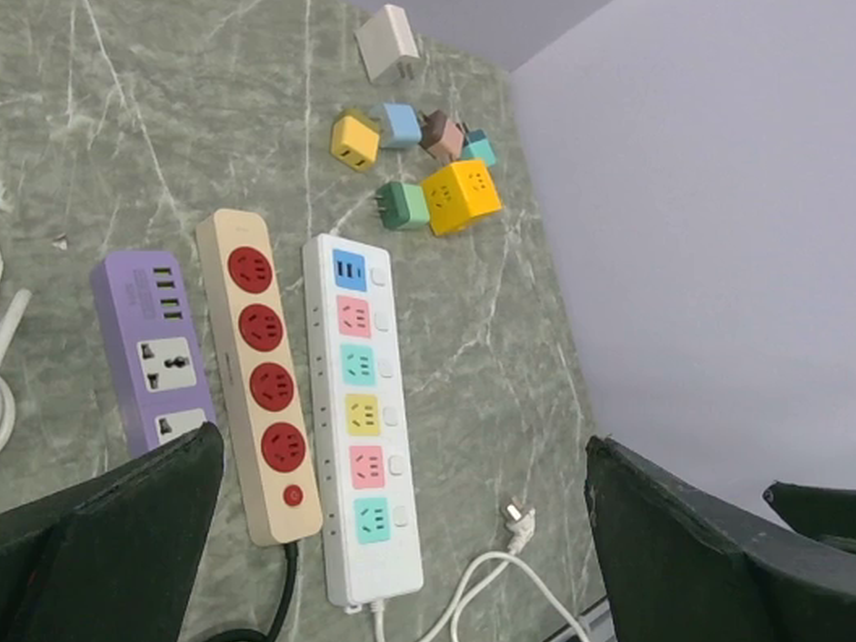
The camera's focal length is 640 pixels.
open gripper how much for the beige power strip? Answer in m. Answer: 0.050
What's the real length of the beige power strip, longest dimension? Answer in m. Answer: 0.246
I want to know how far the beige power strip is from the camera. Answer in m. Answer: 0.455
